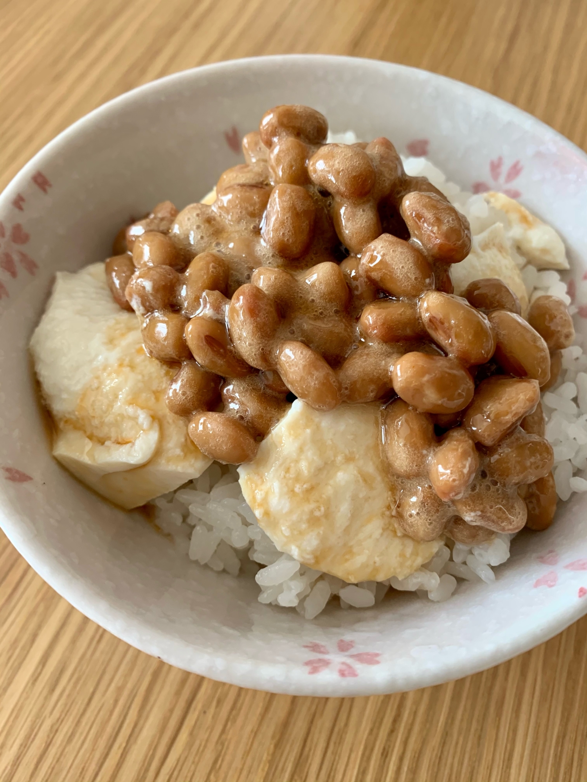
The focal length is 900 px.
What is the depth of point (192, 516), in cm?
18.5
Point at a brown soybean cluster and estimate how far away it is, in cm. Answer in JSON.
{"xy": [350, 324], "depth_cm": 16.2}
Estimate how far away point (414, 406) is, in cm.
15.4
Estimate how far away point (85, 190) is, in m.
0.20
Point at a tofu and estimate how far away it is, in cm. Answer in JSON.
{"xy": [108, 395], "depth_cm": 17.3}
